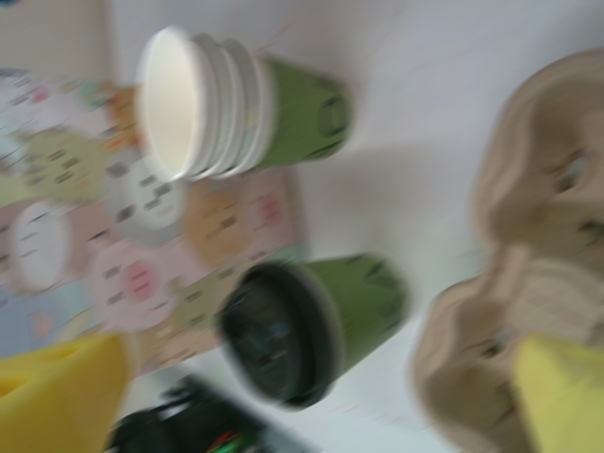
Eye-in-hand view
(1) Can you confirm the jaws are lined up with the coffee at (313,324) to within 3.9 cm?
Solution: no
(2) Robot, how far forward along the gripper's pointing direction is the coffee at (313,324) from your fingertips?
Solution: ~9.3 cm
